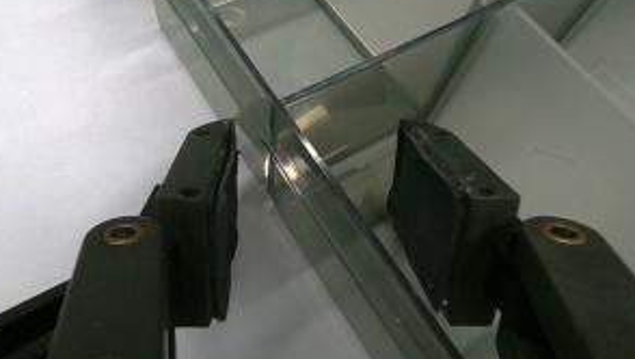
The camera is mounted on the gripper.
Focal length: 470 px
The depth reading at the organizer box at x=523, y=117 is 9.7 cm.
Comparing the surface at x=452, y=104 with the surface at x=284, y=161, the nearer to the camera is the surface at x=284, y=161.
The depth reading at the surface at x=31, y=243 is 10.1 cm.
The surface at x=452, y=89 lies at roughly 10.9 cm from the camera.
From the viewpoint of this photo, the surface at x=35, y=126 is 11.3 cm away.
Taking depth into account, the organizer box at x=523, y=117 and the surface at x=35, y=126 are 11.4 cm apart.
